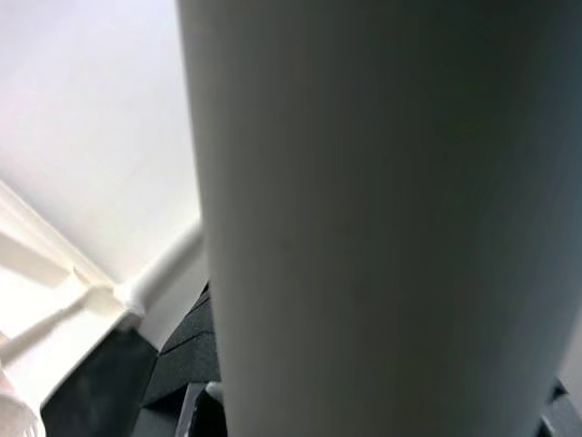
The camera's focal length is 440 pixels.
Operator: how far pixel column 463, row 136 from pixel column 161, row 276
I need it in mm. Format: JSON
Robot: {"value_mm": 614}
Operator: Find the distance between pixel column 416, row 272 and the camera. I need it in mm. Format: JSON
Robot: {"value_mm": 46}
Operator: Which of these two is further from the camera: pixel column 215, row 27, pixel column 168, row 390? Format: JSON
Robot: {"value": "pixel column 168, row 390"}
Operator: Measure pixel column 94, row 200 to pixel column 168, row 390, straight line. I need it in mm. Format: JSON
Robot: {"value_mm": 622}
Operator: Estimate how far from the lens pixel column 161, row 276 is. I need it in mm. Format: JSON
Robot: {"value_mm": 615}
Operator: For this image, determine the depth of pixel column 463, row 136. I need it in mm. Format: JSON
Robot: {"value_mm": 41}
